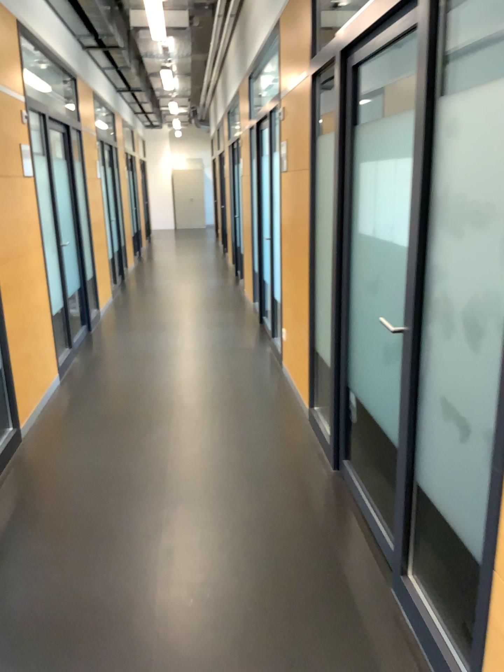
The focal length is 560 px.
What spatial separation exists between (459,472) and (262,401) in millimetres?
2378

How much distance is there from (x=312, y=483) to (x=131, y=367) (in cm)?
225

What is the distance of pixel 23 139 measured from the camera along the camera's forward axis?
363cm

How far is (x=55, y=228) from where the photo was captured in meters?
4.77

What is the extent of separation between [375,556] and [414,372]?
2.98 ft

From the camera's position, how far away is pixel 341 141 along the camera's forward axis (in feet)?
8.48

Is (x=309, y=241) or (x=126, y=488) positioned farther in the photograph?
(x=309, y=241)

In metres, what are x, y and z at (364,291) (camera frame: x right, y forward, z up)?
(0.52, 2.58, 0.17)

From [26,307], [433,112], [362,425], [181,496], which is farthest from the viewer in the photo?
[26,307]

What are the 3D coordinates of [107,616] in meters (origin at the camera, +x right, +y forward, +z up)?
(-0.52, 2.04, -1.04)

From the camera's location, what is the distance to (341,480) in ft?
9.50

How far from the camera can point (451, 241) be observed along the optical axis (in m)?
1.59

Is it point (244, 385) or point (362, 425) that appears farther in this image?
point (244, 385)

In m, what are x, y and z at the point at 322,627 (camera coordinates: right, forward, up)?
(0.25, 1.98, -1.05)

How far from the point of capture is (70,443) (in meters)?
3.38

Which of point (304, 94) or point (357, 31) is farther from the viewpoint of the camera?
point (304, 94)

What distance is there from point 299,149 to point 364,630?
2.68m

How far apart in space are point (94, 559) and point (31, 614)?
0.34 meters

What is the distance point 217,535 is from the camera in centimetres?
249

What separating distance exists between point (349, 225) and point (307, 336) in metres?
1.17

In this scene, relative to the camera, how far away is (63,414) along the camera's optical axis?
378cm

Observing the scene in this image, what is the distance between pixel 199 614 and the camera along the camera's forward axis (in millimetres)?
2045

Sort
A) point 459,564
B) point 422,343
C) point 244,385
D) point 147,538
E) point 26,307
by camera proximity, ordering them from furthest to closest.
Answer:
point 244,385 → point 26,307 → point 147,538 → point 459,564 → point 422,343
